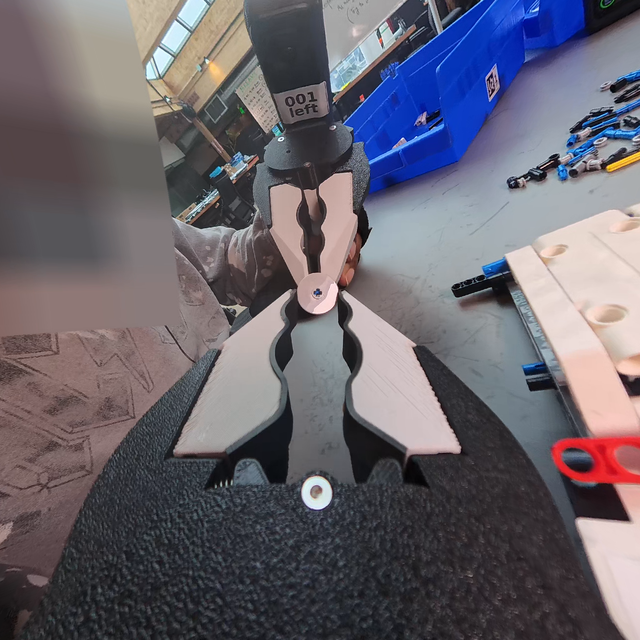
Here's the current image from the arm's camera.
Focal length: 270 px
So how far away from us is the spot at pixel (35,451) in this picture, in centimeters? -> 19.4cm
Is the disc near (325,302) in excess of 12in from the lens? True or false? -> false
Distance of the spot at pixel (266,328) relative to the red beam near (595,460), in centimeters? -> 9.4cm
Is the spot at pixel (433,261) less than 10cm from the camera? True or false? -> false
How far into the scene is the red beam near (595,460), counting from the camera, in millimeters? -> 53mm
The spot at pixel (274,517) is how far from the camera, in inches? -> 1.9in
